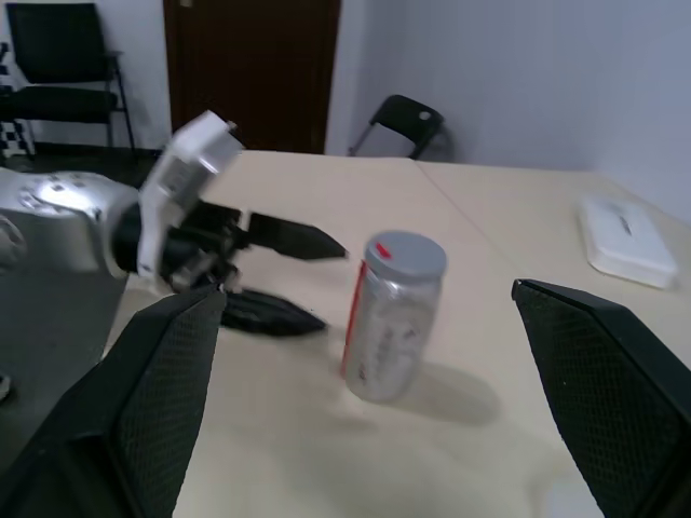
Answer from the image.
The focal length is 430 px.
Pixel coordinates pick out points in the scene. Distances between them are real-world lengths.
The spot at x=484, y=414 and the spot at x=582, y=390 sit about 23cm from each other.
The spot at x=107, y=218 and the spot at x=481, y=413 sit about 27cm from each other.
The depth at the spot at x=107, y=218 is 25cm.
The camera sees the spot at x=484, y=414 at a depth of 28cm.
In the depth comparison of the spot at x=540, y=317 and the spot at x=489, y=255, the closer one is the spot at x=540, y=317.
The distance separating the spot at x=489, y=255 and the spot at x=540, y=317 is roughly 41cm.
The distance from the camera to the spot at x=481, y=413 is 28cm.
